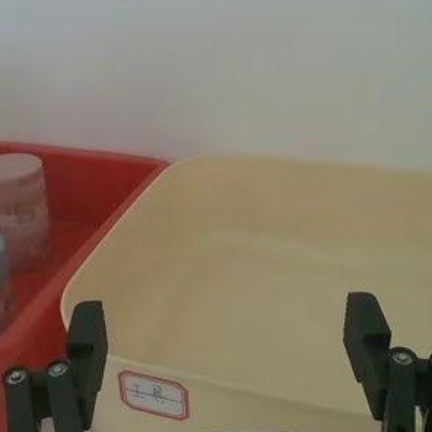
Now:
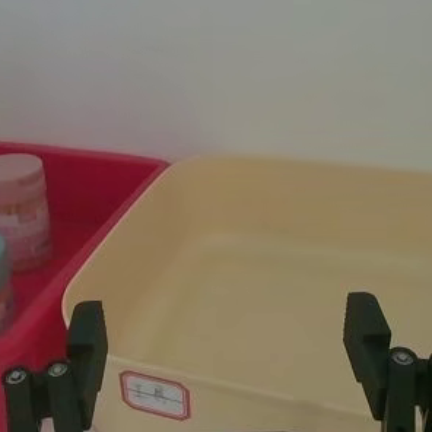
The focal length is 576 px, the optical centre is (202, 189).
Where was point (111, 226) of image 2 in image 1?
[110, 226]
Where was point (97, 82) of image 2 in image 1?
[96, 82]
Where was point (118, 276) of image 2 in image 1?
[118, 276]
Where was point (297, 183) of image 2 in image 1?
[296, 182]
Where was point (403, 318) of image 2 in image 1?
[404, 318]
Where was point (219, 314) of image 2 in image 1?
[219, 313]
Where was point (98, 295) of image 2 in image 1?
[98, 295]
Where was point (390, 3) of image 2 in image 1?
[389, 2]
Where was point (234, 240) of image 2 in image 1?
[233, 239]
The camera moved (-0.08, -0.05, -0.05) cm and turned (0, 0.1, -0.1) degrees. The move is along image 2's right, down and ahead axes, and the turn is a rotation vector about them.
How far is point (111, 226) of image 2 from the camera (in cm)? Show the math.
Match in image 1: (110, 226)
Lens distortion: small
Without the rotation = (110, 226) rotated by (0, -0.1, 0.1) degrees = (109, 226)
Parallax in x = 109 − 111 = -2 px, too small to triangulate
Estimated depth ≈ 36.4 cm
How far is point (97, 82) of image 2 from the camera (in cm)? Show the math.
Match in image 1: (96, 82)
Lens distortion: small
Without the rotation = (96, 82) rotated by (0, -0.1, 0.1) degrees = (95, 82)
Parallax in x = 95 − 97 = -2 px, too small to triangulate
Estimated depth ≈ 47.4 cm
